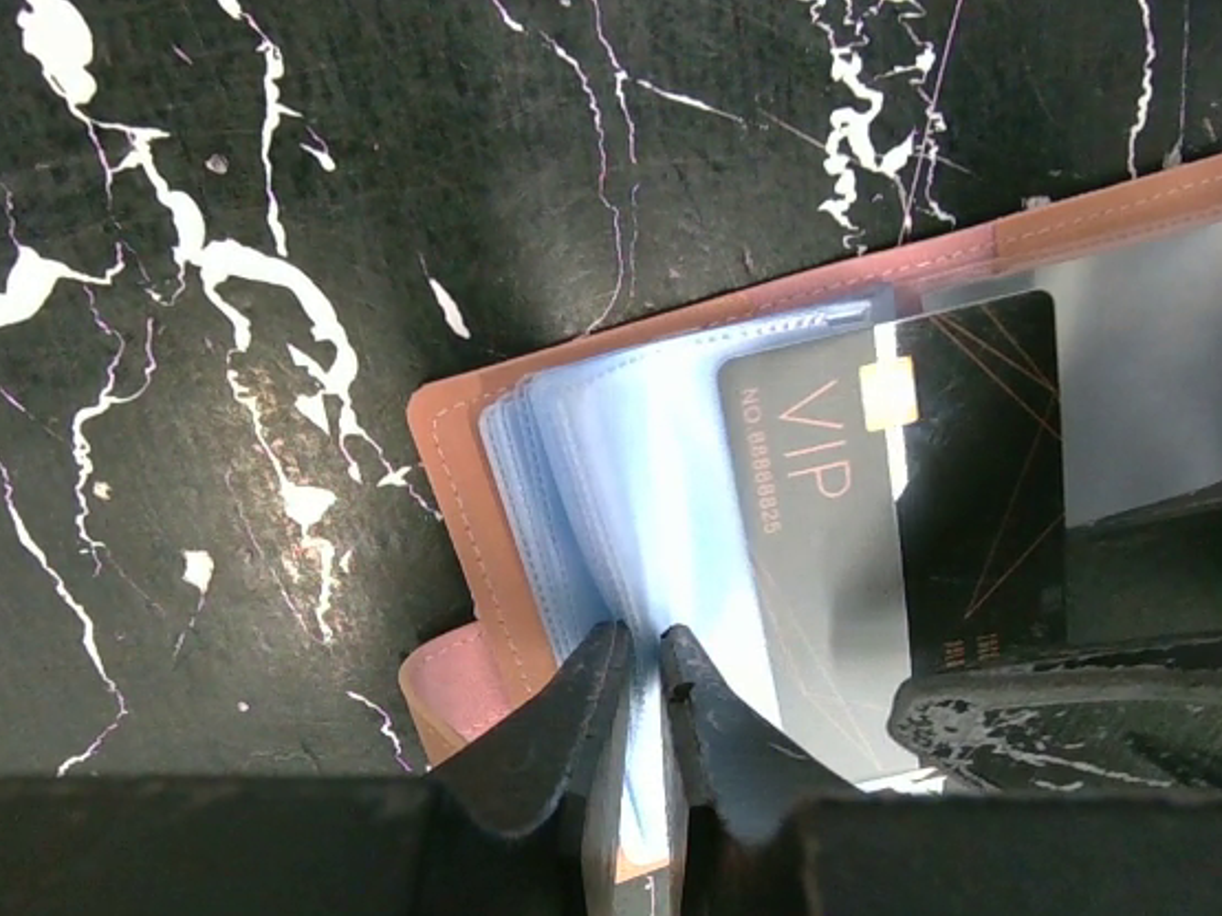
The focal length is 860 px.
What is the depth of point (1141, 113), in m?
0.147
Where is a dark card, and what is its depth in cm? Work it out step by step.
Location: (943, 503)
Opposite edges: (756, 573), (1062, 513)
Apparent size = sqrt((1062 - 756)^2 + (573 - 513)^2) = 312 px
True size: about 5.4 cm
Distance = focal length * true size / apparent size = 860 * 5.4 / 312 = 14.9 cm
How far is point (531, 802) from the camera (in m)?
0.072
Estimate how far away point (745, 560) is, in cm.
14.7
